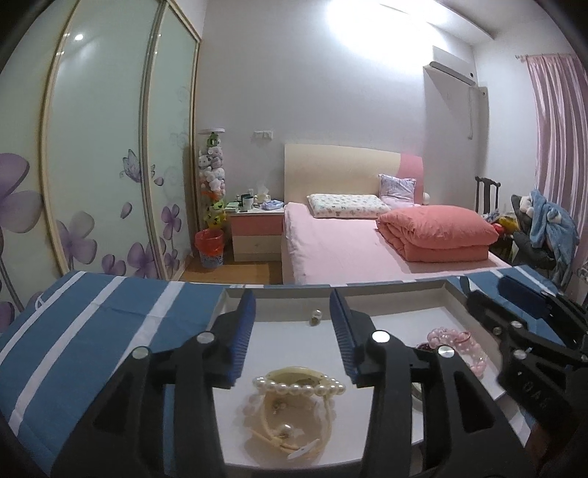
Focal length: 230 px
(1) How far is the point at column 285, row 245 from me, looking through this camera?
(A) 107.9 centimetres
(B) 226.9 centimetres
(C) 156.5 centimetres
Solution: C
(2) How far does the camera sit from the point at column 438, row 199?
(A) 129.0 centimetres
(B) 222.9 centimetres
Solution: B
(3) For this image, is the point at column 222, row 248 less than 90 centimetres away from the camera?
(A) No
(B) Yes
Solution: A
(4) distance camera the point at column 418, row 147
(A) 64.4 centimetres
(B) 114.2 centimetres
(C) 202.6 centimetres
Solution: C
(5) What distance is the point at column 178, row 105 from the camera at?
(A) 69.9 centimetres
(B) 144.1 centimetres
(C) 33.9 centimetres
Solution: B
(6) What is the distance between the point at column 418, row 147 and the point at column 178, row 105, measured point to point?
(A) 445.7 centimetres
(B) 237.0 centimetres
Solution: B
